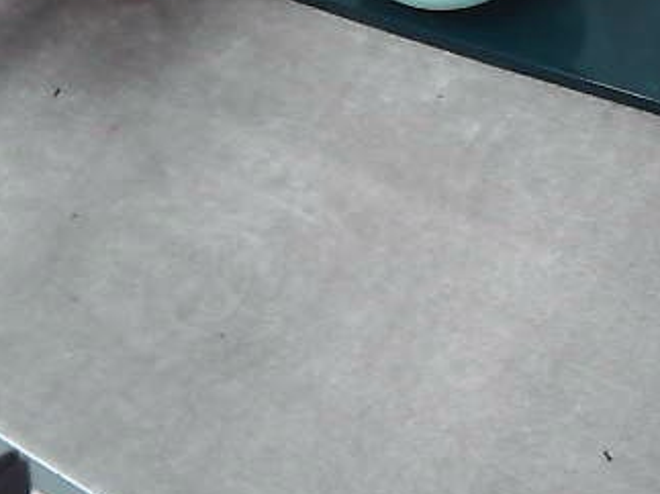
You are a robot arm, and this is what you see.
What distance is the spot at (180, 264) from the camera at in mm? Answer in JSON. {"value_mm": 415}
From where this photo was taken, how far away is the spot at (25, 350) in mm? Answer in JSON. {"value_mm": 413}
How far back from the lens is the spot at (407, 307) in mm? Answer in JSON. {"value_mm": 380}
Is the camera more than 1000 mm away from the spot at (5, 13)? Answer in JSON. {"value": false}
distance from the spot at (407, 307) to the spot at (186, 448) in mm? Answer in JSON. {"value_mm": 106}
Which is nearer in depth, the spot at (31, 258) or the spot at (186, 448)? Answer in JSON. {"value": "spot at (186, 448)"}
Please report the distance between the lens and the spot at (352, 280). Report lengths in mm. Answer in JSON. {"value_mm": 392}
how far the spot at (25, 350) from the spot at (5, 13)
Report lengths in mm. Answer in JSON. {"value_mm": 205}
